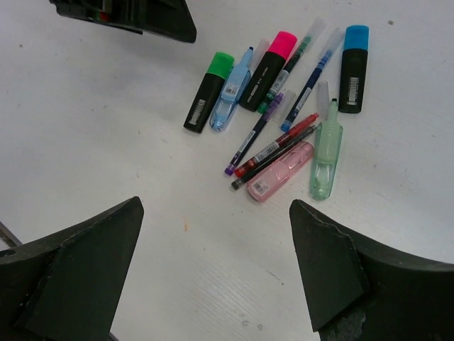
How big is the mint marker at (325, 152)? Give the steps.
Actual span ≈ 11.7 cm
Edge pixels: (319, 200), (334, 98)
Span in pixels = √((334 − 319)² + (200 − 98)²) = 103 px
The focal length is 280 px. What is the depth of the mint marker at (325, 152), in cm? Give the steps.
Depth = focal length × actual span / span in pixels = 280 × 11.7 / 103 = 31.8 cm
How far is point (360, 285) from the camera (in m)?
0.074
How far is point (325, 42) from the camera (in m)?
0.338
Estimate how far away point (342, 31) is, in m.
0.338
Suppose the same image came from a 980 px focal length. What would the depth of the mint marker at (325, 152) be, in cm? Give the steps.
Depth = focal length × actual span / span in pixels = 980 × 11.7 / 103 = 111.3 cm
